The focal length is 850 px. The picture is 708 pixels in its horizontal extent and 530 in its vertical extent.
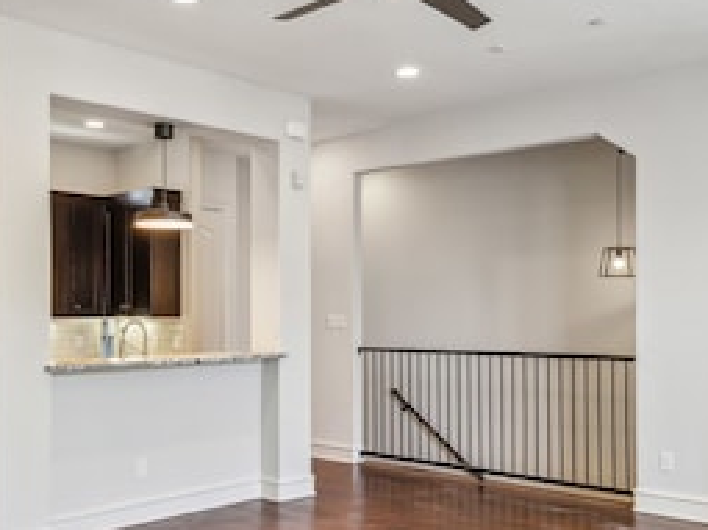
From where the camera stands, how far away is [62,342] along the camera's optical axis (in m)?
7.79

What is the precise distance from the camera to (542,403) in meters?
7.98

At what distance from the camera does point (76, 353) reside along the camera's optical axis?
7.85m

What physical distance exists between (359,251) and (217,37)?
3173 millimetres

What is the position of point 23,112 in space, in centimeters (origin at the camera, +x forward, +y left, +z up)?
(473, 187, 85)

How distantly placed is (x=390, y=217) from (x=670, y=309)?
377 cm

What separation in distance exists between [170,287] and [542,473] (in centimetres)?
389

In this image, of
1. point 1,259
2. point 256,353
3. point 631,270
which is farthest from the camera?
point 631,270

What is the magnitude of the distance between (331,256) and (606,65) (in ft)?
10.2

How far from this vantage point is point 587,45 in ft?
17.8

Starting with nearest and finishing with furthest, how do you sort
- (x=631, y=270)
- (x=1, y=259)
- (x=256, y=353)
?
(x=1, y=259) → (x=256, y=353) → (x=631, y=270)

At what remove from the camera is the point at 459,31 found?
5047 mm

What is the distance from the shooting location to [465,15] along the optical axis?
377 centimetres

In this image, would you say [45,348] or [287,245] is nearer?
[45,348]

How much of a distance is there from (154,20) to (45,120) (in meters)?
0.84

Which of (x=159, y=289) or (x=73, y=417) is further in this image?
(x=159, y=289)

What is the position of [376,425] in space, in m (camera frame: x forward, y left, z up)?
(8.71, -0.21, -1.68)

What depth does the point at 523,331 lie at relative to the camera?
816 cm

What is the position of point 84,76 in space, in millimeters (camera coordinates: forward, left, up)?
(5053, 1614, 1114)

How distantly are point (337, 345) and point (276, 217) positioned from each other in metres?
1.98

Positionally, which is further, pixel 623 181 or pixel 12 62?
pixel 623 181

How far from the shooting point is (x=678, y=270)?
592cm

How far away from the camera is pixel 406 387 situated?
860cm
